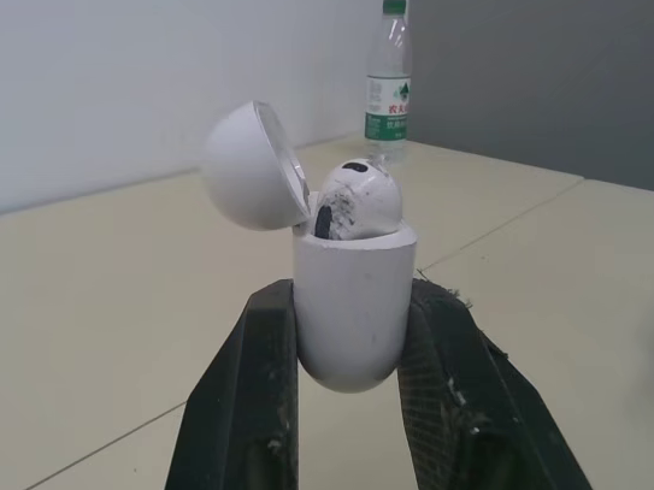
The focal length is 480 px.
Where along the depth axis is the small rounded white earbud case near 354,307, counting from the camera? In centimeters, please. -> Roughly 7.5cm.
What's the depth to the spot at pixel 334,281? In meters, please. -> Roughly 0.075m.
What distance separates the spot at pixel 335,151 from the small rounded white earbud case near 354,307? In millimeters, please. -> Roughly 737mm.
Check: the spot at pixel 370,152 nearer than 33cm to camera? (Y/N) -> N.
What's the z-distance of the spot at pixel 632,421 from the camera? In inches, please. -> Roughly 9.9in.
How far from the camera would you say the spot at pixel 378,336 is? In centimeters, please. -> Roughly 7.8cm.
